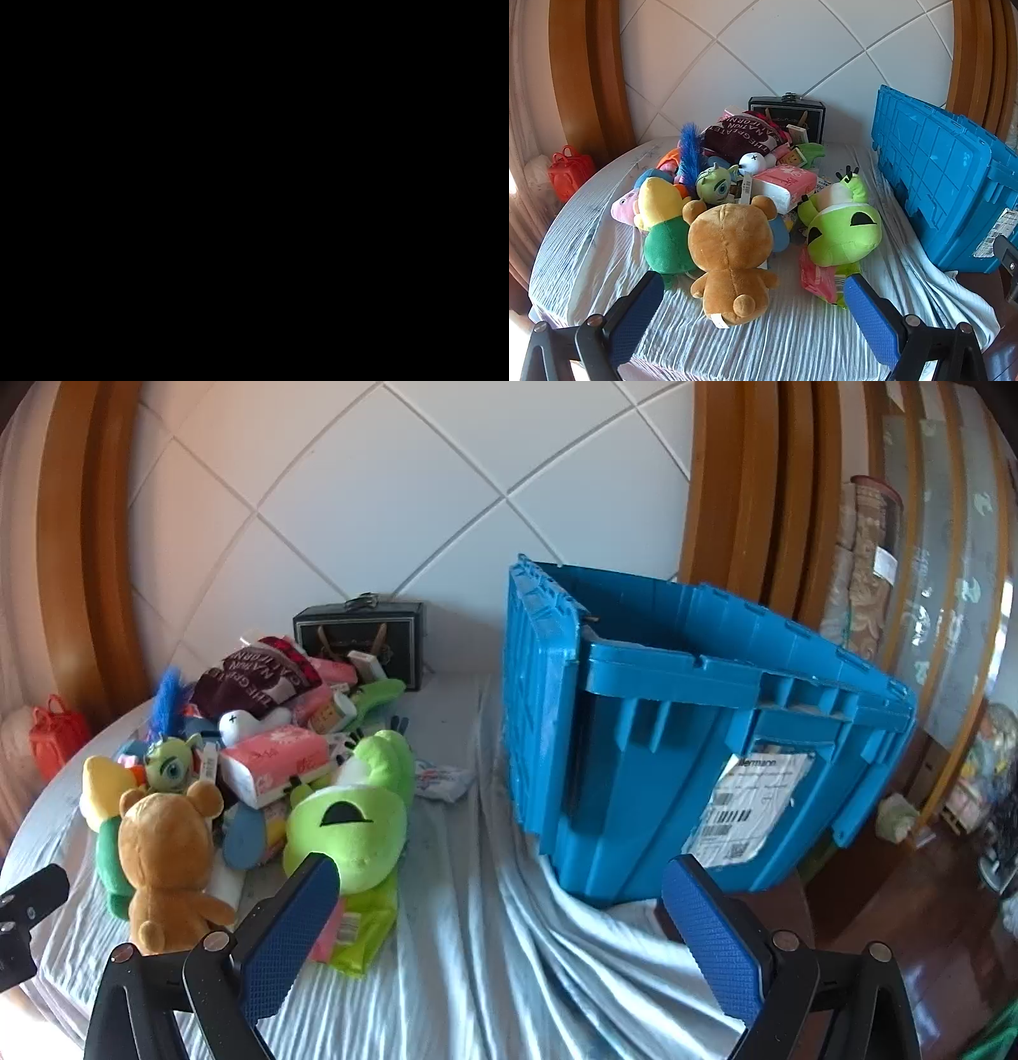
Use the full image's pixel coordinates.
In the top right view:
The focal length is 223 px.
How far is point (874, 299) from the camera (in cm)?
8.0
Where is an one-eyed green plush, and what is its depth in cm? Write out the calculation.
Position in the image: (715, 185)
Endpoints: (698, 175), (729, 188)
Size in pixels = √((729 − 698)² + (188 − 175)²) = 34 px
Physical size ≈ 5.9 cm
Distance = focal length × physical size / size in pixels = 223 × 5.9 / 34 = 38.7 cm
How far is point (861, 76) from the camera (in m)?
0.643
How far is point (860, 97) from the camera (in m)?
0.694
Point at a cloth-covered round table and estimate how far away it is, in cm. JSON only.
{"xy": [717, 342], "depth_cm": 28.5}
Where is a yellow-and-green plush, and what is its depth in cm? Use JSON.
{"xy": [662, 226], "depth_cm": 34.3}
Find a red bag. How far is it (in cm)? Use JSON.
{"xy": [569, 171], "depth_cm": 69.2}
